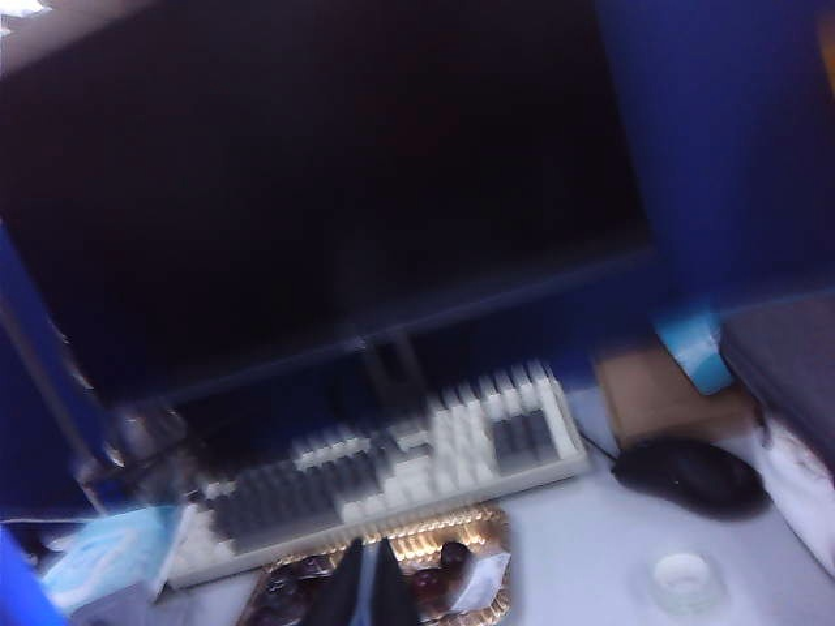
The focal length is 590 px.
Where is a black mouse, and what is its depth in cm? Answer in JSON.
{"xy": [692, 472], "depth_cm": 47.5}
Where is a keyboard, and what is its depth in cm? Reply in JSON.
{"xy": [493, 437], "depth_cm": 60.3}
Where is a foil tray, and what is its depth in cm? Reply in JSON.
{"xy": [479, 524], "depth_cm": 52.8}
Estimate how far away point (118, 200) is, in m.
0.583
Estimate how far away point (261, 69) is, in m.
0.520
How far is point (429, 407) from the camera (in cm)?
69.6
